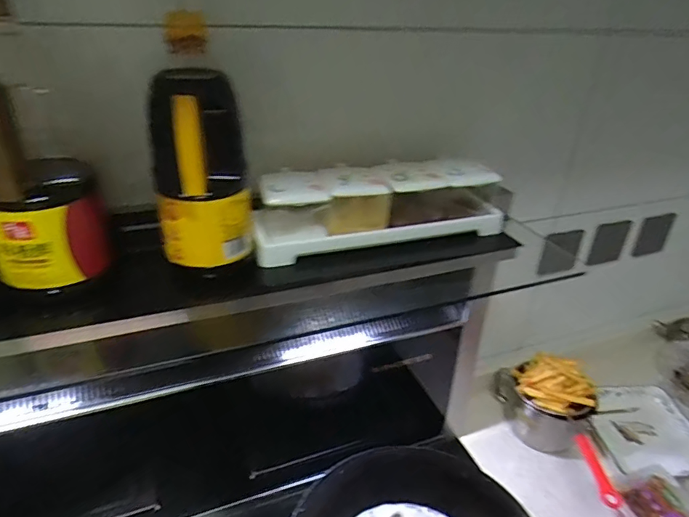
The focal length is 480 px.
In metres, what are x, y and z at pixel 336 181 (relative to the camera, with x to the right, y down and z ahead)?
(-0.009, -0.087, 0.536)

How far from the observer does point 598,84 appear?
2.429 ft

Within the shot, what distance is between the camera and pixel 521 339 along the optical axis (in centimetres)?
105.9

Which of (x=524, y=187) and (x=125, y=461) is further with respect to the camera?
(x=524, y=187)

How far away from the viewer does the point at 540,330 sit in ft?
3.38

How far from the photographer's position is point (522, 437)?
0.88 metres

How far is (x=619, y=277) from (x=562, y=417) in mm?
383

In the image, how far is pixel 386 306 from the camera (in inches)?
27.76

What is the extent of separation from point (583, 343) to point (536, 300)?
0.489ft

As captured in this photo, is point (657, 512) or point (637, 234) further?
point (637, 234)

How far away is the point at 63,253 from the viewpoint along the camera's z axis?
1.408 ft

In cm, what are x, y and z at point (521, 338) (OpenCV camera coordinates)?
(39.2, 17.6, 105.7)

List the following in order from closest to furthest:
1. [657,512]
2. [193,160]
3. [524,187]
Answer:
[193,160] < [657,512] < [524,187]

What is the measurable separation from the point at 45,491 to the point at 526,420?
2.558 feet

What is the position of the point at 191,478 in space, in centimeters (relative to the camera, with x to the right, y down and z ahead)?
(-24.9, 35.9, 77.7)

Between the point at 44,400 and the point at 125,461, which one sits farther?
the point at 125,461

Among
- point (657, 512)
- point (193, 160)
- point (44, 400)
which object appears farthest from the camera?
point (657, 512)

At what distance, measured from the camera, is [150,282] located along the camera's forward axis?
521 millimetres

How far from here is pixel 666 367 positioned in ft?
3.23

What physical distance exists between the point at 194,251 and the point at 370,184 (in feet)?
0.68

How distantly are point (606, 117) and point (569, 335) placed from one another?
0.47m

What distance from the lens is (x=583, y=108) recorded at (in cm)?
81.5

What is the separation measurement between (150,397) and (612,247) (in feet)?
2.87
